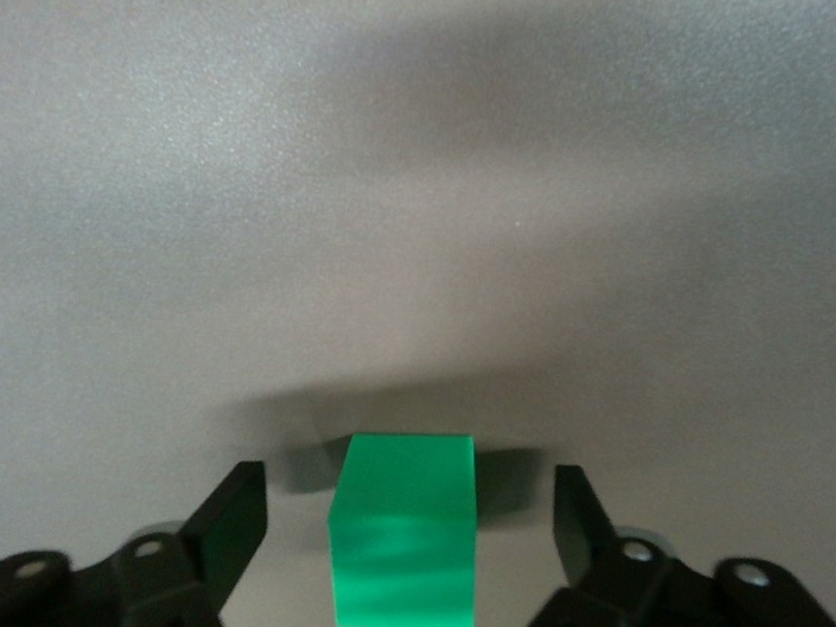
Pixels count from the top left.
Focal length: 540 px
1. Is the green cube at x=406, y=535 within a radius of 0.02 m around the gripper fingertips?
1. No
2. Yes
1.
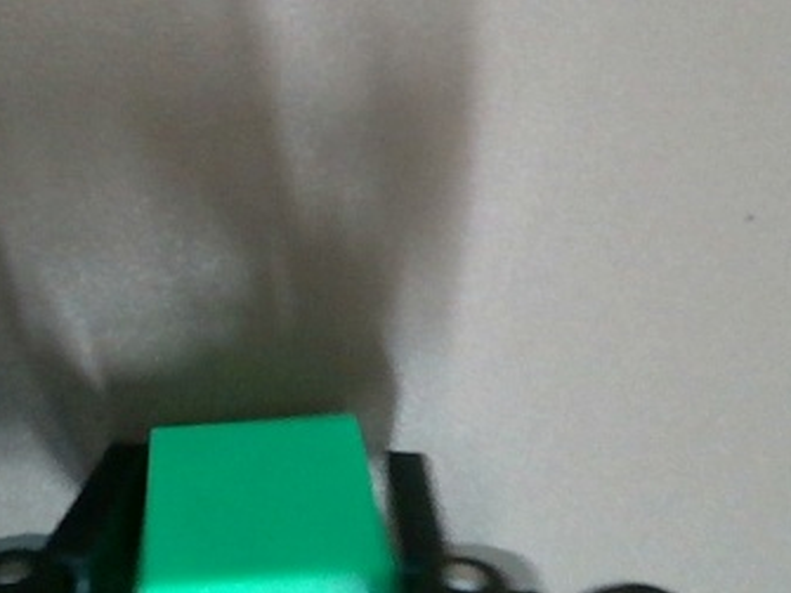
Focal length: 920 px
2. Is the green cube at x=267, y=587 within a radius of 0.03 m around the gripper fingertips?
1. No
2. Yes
1.
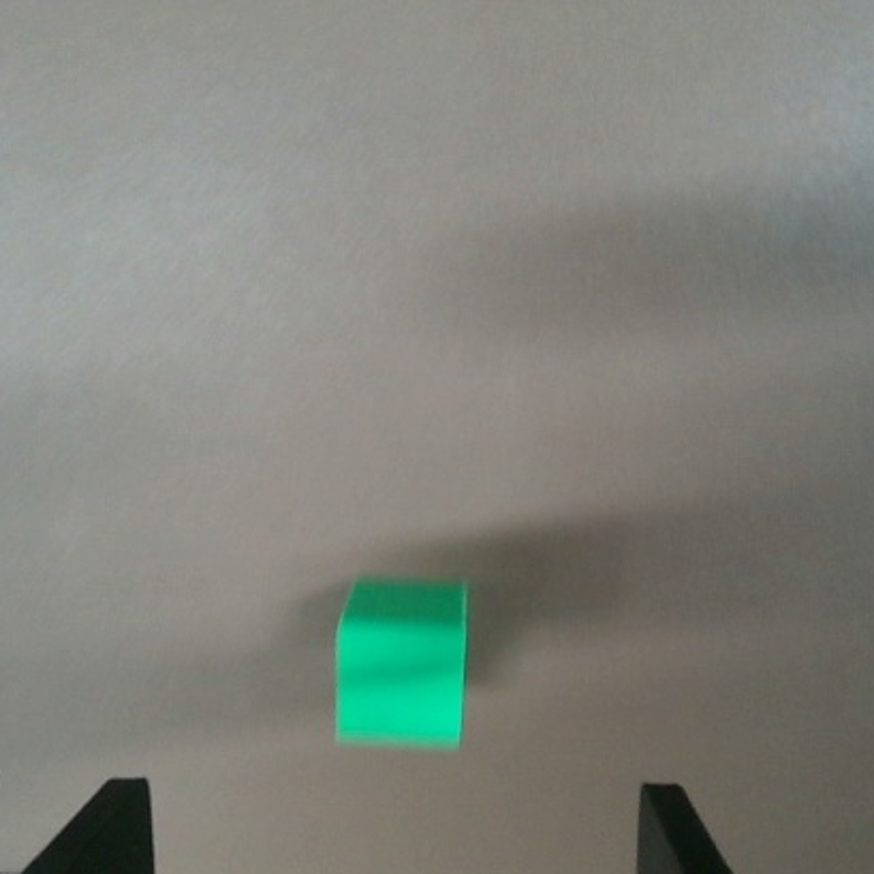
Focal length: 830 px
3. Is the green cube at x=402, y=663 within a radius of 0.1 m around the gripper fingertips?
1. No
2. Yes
2.
